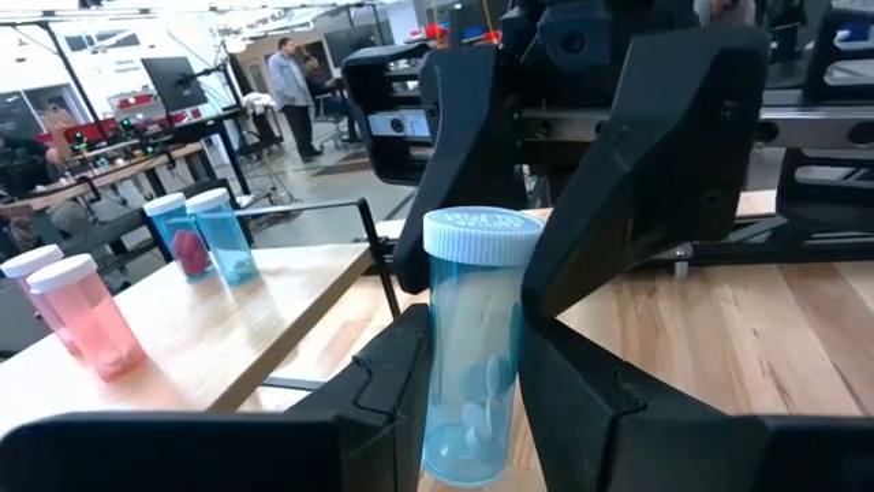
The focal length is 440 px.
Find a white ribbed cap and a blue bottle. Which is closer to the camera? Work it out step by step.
White ribbed cap: pixel (484, 237), depth ≈ 9.0 cm
Blue bottle: pixel (208, 205), depth ≈ 28.2 cm
Depths: 9.0 < 28.2
Answer: white ribbed cap
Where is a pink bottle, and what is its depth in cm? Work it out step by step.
Location: (68, 282)
Opposite edges: (55, 262), (117, 375)
Size in pixels = √((117 - 55)² + (375 - 262)²) = 129 px
True size ≈ 6.3 cm
Depth = focal length × true size / size in pixels = 440 × 6.3 / 129 = 21.5 cm
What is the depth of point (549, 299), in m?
0.096
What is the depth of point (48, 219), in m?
2.676
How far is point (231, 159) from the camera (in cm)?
401.3
